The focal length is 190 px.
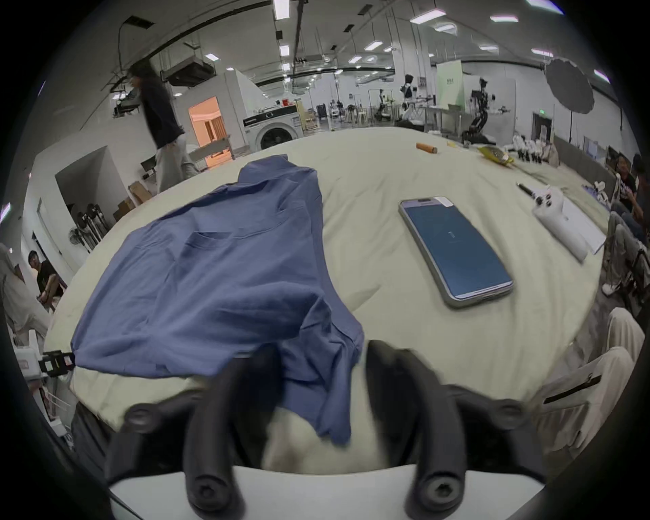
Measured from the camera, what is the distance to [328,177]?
0.356 m

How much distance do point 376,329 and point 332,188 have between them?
251 millimetres

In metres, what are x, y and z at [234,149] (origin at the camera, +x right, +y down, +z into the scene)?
(-3.203, -3.925, 5.596)

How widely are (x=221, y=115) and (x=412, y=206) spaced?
7.557m

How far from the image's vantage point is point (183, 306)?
16.6 centimetres

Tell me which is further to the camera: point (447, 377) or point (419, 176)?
point (419, 176)

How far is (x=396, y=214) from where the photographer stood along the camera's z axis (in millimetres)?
224

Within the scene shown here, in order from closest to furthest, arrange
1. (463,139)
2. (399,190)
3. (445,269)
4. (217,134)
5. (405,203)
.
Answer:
1. (445,269)
2. (405,203)
3. (399,190)
4. (463,139)
5. (217,134)

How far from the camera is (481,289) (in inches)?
4.76

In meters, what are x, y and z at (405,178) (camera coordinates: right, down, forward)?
(0.142, -0.146, 0.304)

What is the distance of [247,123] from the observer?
1567 mm

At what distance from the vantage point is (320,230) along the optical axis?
0.718 ft

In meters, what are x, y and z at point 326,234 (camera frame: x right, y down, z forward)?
(0.001, -0.030, 0.220)

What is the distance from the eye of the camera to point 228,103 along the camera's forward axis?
443.4 centimetres

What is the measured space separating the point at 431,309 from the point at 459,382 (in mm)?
58

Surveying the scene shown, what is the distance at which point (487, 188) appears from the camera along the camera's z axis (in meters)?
0.244

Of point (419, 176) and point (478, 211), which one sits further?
point (419, 176)

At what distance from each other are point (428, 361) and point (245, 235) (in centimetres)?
23.6

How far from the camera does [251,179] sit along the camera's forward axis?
38.0 centimetres

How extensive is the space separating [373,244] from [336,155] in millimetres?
400

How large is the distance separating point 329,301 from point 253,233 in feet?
0.463

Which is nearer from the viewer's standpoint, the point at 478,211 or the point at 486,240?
the point at 486,240

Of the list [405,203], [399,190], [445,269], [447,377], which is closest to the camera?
[447,377]
